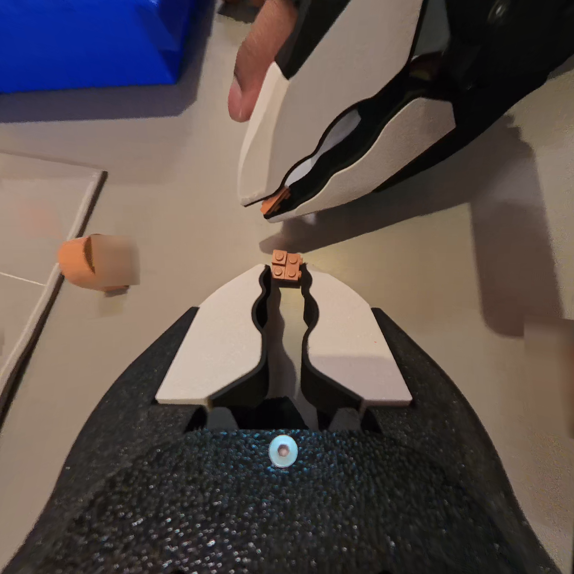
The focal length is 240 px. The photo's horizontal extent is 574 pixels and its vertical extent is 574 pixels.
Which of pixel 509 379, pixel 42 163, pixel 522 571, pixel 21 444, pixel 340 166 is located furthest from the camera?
pixel 42 163

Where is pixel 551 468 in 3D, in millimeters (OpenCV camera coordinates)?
(129, 88, 118)

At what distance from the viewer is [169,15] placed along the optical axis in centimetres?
15.7

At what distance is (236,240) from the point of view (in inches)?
6.40

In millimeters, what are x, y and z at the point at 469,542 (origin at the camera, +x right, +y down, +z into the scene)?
(29, 41, 38)

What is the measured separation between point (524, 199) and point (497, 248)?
3.6cm

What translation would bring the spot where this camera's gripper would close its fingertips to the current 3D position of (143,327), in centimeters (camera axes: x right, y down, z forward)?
(-9.3, 3.7, 1.4)

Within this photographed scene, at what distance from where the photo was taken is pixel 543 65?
0.280 feet

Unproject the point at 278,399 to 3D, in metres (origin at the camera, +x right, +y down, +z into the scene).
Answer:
(-0.005, 0.065, 0.139)

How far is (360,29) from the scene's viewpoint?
0.226 ft

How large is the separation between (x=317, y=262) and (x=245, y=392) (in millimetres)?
101

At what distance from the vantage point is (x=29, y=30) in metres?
0.161

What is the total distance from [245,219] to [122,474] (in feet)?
0.475

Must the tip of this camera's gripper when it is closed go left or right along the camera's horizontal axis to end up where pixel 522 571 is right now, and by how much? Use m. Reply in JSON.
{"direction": "right", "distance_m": 0.036}

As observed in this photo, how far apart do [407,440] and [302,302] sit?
99 mm

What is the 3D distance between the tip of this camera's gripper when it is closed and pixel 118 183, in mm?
150

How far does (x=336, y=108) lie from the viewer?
0.278 ft

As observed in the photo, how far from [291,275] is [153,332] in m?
0.098

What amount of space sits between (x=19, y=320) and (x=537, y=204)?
0.341 m

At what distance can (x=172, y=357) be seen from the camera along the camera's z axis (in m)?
0.073

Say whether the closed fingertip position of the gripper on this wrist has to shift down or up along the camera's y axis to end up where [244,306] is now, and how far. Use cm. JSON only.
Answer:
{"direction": "down", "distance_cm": 1.8}

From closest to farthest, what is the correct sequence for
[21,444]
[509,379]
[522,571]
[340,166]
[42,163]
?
[522,571]
[340,166]
[509,379]
[21,444]
[42,163]

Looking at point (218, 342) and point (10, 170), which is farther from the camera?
point (10, 170)

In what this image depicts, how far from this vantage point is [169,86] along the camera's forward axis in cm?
19.7

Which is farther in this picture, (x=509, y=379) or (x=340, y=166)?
(x=509, y=379)

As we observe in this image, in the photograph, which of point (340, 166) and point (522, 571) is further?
point (340, 166)

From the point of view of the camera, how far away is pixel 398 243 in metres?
0.149
